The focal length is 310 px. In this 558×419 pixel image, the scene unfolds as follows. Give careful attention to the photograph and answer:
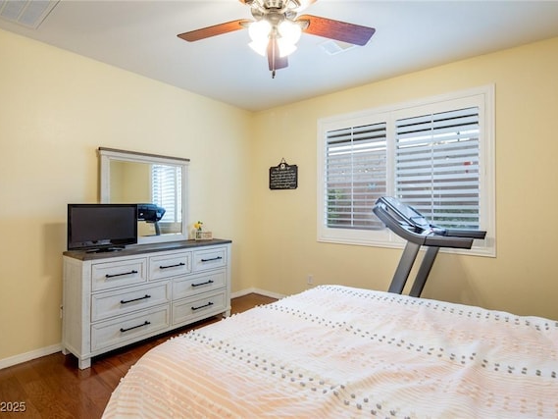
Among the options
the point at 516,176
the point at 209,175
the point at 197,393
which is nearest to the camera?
the point at 197,393

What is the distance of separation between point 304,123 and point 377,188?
131 cm

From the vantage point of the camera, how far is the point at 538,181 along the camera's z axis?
2.51 metres

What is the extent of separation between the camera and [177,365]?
1.14 m

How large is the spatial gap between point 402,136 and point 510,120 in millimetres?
915

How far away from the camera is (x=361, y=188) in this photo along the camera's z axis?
138 inches

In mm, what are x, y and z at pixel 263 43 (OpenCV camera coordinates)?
(-93, -999, 1864)

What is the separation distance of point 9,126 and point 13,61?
1.69 ft

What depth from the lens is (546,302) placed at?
97.9 inches

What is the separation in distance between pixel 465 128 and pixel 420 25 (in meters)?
1.08

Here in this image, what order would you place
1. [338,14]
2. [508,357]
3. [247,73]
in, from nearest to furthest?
[508,357], [338,14], [247,73]

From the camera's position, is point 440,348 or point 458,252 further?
point 458,252

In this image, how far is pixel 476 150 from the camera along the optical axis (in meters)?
2.80

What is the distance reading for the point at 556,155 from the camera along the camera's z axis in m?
2.43

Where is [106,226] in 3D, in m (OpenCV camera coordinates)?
(-1.52, 0.15, 2.76)

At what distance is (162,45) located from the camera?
264 centimetres

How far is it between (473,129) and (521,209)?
0.82 meters

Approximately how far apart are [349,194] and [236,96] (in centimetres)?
185

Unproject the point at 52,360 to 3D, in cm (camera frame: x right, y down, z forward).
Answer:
(-186, 124, 257)

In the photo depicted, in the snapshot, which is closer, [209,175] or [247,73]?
[247,73]

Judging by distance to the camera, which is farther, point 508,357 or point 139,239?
point 139,239

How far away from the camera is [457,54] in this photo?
2.74 m

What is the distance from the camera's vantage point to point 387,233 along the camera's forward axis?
329 cm
